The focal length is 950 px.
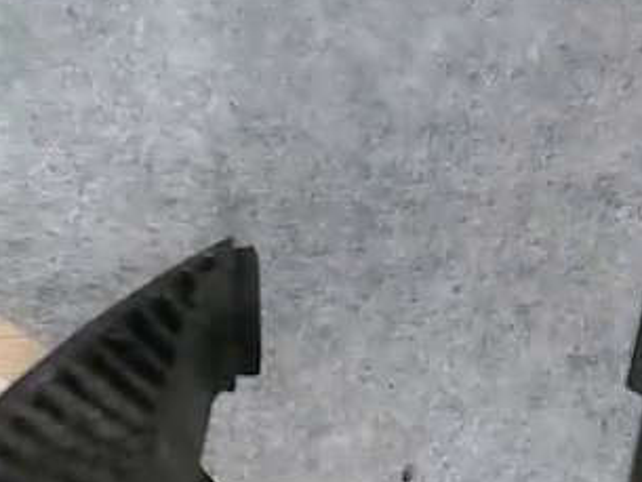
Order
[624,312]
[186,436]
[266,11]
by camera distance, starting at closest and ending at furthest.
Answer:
[186,436]
[266,11]
[624,312]

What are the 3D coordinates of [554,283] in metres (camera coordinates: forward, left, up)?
(0.237, -0.057, -0.010)

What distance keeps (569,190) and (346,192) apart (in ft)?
0.173

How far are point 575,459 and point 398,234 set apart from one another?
83 millimetres

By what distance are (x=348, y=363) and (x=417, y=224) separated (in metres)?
0.041

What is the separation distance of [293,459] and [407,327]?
4.7 cm

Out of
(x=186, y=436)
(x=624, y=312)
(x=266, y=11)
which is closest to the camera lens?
(x=186, y=436)

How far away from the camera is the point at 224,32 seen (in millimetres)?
204

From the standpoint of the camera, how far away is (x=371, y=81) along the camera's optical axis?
0.211 meters

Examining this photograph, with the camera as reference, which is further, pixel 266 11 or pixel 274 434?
pixel 274 434

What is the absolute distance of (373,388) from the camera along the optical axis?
246mm

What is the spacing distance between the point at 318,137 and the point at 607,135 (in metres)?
0.067

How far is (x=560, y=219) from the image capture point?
229 mm

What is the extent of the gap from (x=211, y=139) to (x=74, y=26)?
0.039 meters

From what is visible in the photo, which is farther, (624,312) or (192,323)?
(624,312)

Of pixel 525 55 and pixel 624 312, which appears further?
pixel 624 312

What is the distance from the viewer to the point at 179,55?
20.6 centimetres

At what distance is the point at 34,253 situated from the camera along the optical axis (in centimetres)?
22.7

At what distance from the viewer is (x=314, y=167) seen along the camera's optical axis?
21.9 cm

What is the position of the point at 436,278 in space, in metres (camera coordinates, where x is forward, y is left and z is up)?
(0.234, -0.028, -0.009)

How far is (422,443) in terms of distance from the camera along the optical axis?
0.837 feet

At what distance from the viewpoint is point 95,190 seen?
0.721 feet

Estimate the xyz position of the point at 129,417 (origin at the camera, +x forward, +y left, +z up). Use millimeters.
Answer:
(101, 20, -18)
